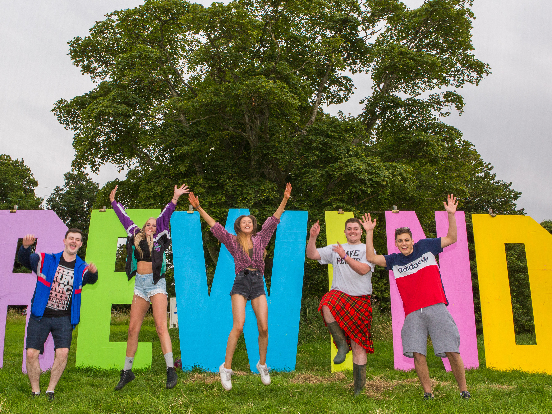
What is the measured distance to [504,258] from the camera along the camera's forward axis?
649cm

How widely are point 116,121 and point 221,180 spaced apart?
12.7ft

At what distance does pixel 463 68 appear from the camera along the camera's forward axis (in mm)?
16489

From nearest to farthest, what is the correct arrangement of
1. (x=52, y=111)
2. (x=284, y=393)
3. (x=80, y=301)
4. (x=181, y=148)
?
(x=284, y=393) → (x=80, y=301) → (x=181, y=148) → (x=52, y=111)

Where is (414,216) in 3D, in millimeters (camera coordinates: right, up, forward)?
(2282, -159, 6741)

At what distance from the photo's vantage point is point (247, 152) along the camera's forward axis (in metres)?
15.4

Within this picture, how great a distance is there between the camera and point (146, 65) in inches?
535

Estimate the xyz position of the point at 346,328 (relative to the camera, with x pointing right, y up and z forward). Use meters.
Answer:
(0.82, -1.41, 4.73)

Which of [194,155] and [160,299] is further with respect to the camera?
[194,155]

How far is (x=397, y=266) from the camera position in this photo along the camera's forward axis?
4.73 metres

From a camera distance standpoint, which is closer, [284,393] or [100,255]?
[284,393]

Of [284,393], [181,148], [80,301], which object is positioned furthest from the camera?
[181,148]

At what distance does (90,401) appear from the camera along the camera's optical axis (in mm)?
4238

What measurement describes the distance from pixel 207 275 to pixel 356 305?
9.99 m

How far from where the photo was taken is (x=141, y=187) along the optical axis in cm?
1382

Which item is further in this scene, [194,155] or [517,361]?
[194,155]

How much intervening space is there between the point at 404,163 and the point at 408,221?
9.22 m

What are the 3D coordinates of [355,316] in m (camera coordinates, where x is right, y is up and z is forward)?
(0.94, -1.28, 4.78)

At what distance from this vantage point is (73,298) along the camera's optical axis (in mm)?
4726

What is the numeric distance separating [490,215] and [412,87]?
11124mm

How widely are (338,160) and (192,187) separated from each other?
4.91 metres

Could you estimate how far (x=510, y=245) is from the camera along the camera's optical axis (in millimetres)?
24476

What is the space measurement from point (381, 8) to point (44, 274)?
15.9m
